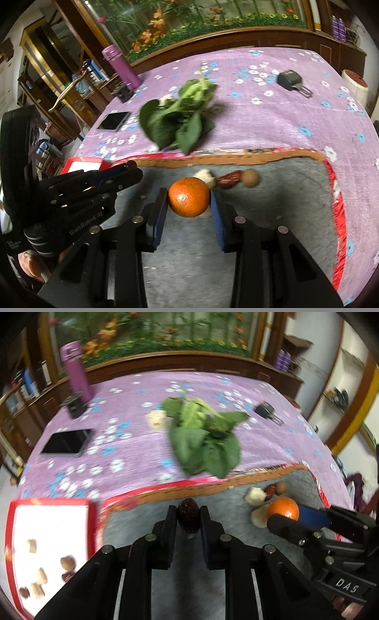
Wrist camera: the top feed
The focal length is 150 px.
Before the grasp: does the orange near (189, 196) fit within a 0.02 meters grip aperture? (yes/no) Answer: No
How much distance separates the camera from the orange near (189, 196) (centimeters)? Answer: Around 10.5 centimeters
